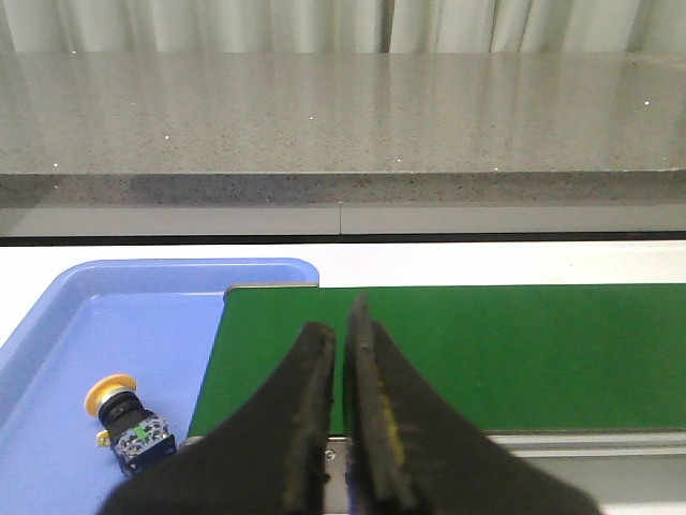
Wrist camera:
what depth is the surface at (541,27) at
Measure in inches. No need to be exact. 43
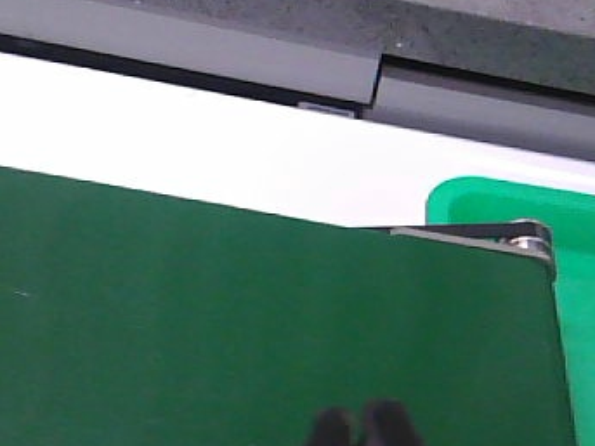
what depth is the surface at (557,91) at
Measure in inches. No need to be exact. 22
